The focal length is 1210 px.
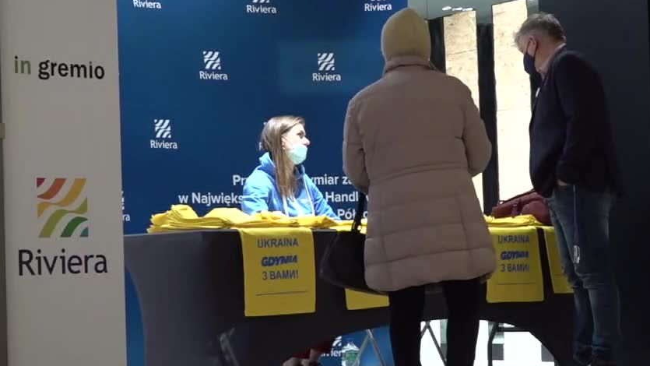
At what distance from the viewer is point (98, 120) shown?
14.9 feet

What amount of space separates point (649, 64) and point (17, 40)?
354cm

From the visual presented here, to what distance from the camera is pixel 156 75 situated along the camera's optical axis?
8238mm

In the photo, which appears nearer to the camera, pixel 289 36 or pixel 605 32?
pixel 605 32

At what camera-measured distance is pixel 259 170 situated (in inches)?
281

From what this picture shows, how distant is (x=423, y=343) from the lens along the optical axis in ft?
36.5

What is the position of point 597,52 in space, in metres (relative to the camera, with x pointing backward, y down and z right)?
(-6.72, -0.73, 1.52)

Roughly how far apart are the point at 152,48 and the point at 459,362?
4493 millimetres

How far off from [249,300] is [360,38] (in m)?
3.84

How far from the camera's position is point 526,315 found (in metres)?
6.23

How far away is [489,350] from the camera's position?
6.79 meters

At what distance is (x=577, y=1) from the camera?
6828mm

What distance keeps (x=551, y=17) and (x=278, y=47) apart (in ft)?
10.1

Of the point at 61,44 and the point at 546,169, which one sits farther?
the point at 546,169

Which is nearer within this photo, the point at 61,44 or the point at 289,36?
the point at 61,44

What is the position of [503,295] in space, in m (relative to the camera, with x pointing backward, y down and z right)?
(-6.15, 0.57, 0.91)

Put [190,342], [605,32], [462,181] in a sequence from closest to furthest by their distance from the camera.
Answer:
1. [462,181]
2. [190,342]
3. [605,32]

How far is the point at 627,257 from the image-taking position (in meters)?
6.55

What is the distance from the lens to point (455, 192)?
4.30 meters

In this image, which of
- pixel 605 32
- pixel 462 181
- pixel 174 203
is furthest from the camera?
pixel 174 203

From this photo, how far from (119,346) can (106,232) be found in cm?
42

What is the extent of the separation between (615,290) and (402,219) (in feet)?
6.02

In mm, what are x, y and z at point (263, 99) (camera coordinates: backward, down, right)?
(-8532, -586, -430)
